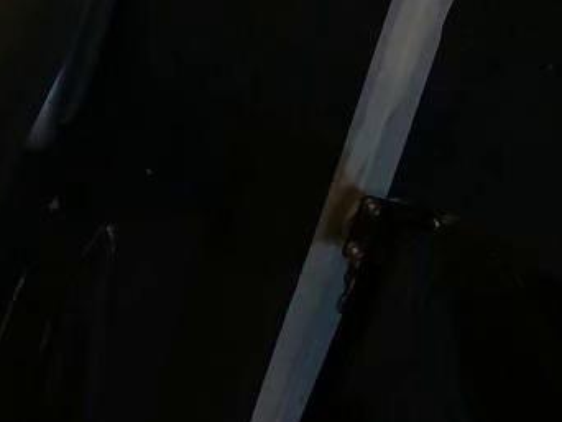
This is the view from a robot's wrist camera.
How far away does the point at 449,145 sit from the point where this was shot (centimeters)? roughly 60.6 centimeters
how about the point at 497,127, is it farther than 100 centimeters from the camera no
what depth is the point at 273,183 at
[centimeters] roughly 62.4 centimeters
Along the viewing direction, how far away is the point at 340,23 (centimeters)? roughly 57.7 centimeters
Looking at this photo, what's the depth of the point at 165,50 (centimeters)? roughly 57.0 centimeters
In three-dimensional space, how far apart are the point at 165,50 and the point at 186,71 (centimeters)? roughly 2.7 centimeters
